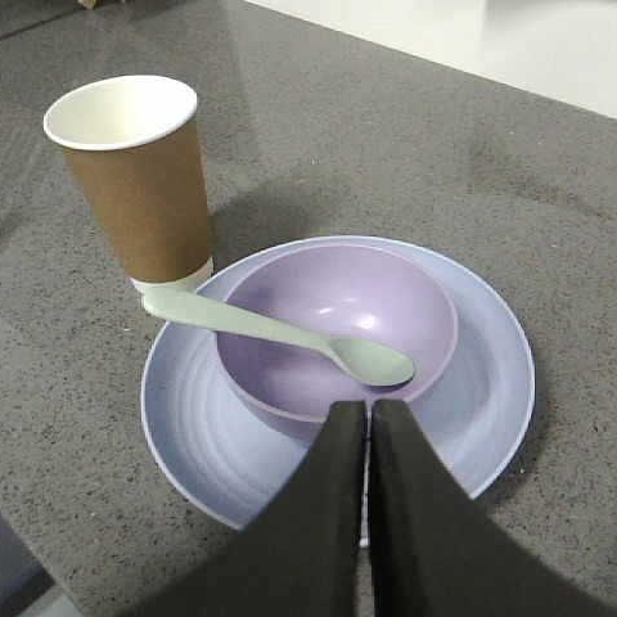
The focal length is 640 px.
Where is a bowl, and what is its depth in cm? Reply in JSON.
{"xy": [336, 288], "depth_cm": 41.7}
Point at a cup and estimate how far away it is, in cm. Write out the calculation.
Pixel: (124, 131)
Edge pixels: (117, 78), (139, 291)
Size in the image = sqrt((139 - 117)**2 + (291 - 78)**2) = 214 px
Real size ~ 14.6 cm
Depth = focal length * real size / size in the image = 640 * 14.6 / 214 = 43.7 cm
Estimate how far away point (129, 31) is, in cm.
82.5
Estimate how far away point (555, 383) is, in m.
0.397
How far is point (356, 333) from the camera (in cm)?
41.4
